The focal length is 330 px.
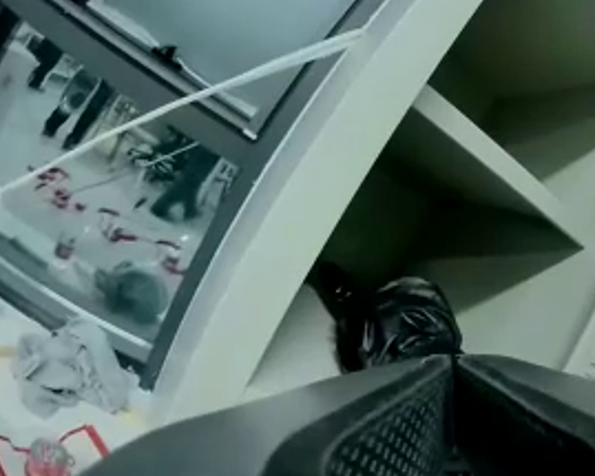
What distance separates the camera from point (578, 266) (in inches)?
9.98

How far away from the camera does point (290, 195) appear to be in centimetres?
15.7

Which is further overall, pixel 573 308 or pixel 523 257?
pixel 523 257

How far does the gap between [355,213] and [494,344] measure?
1.068ft

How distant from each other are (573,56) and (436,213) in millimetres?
331

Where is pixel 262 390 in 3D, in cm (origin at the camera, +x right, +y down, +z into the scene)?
(-2.2, 8.0, 18.2)

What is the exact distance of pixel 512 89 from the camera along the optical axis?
0.44m

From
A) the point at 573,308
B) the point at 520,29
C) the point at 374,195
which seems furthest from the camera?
the point at 374,195

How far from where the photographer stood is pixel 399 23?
0.14 m

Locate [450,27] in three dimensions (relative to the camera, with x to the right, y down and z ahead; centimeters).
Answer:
(7.2, -11.3, 14.3)

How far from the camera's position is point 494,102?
1.635 ft

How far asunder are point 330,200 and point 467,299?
0.32m

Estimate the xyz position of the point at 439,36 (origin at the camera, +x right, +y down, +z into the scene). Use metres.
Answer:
(0.066, -0.106, 0.144)

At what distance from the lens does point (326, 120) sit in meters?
0.15

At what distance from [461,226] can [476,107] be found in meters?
0.24

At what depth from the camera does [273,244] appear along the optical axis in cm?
16.2

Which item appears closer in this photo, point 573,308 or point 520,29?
point 573,308

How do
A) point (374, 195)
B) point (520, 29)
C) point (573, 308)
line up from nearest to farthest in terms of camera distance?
1. point (573, 308)
2. point (520, 29)
3. point (374, 195)

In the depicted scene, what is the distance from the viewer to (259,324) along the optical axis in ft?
0.56

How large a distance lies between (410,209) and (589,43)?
0.40 m

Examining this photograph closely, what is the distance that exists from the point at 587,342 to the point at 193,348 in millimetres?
299

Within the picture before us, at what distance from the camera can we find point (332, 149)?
154mm

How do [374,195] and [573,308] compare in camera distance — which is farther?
[374,195]
